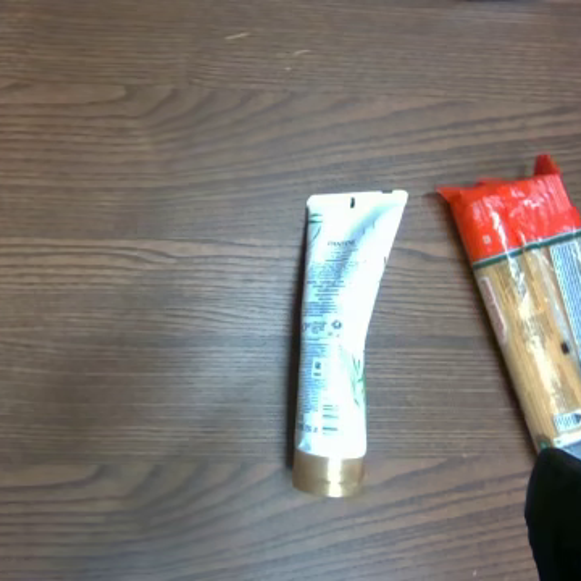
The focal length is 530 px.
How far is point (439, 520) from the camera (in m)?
0.384
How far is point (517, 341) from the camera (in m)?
0.376
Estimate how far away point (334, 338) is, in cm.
34.6
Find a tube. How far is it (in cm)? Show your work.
Position in the image: (354, 218)
Edges: (311, 492), (358, 192)
Size in pixels = √((358 - 311)² + (492 - 192)²) = 304 px
Physical size ≈ 20.9 cm
Depth = focal length · physical size / size in pixels = 530 · 20.9 / 304 = 36.4 cm
